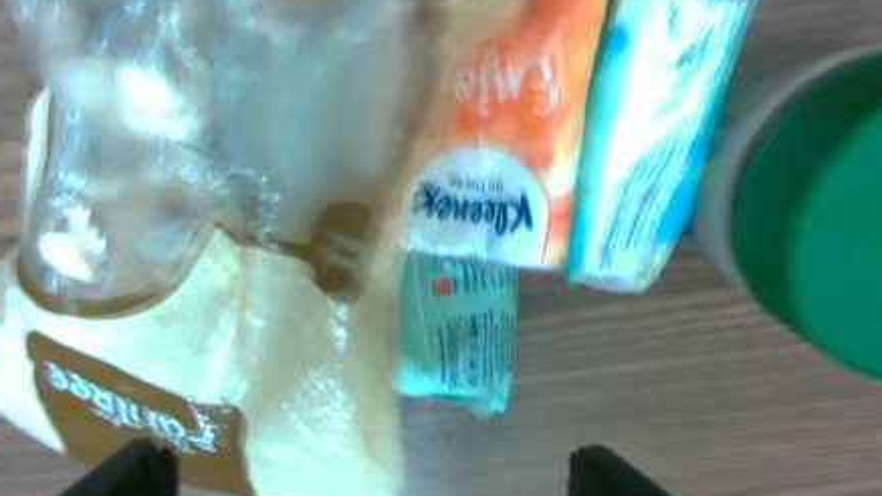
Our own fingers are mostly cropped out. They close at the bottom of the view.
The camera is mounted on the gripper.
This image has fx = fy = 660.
Tell me the along-axis distance from the gripper's tips to the orange packet at column 493, row 188. Measure in inches. Reply in plain English.
Estimated 2.9 in.
How far must I translate sideways so my jaws align with the orange packet at column 493, row 188 in inches? Reply in plain English.
It's 1.0 in to the right.
